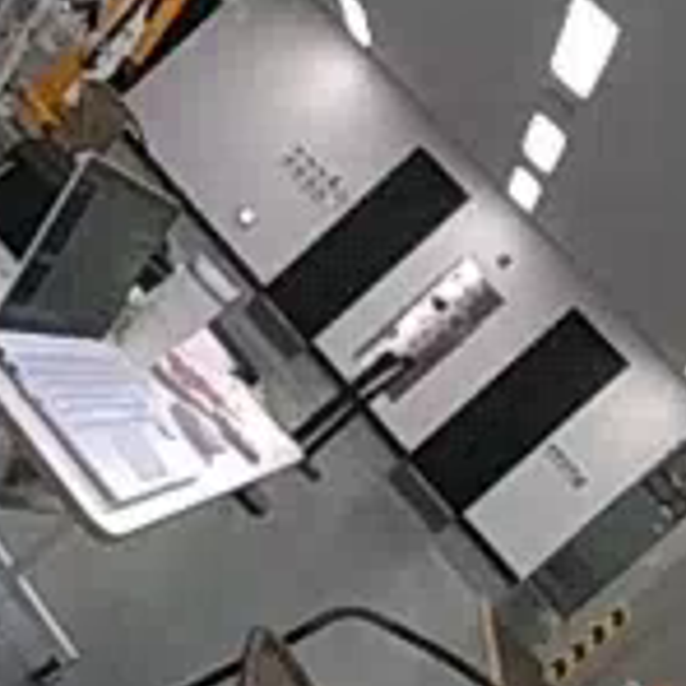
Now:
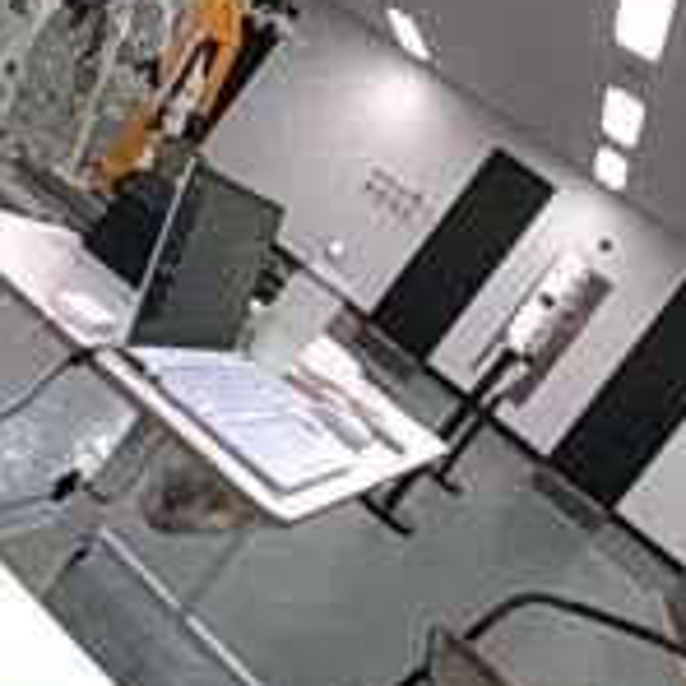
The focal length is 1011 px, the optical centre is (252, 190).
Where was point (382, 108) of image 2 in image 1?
[316, 87]
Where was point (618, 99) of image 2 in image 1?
[543, 125]
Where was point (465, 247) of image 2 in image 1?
[370, 240]
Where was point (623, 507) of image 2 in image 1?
[471, 513]
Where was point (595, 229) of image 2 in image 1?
[498, 243]
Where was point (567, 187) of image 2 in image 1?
[480, 198]
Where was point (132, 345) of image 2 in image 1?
out of view
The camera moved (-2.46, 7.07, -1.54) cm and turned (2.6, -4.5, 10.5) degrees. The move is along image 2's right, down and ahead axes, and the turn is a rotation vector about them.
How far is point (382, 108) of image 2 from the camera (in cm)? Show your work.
Same point in image 1: (316, 87)
Lens distortion: small
Corrected for the turn = (316, 87) rotated by (-2.6, 4.5, -10.5) degrees = (380, 115)
Disparity in y = 115 - 108 = 7 px, too small to triangulate
Depth ≈ 877.2 cm
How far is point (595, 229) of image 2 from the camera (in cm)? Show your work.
Same point in image 1: (498, 243)
Lens distortion: small
Corrected for the turn = (498, 243) rotated by (-2.6, 4.5, -10.5) degrees = (594, 236)
Disparity in y = 236 - 229 = 7 px, too small to triangulate
Depth ≈ 880.5 cm
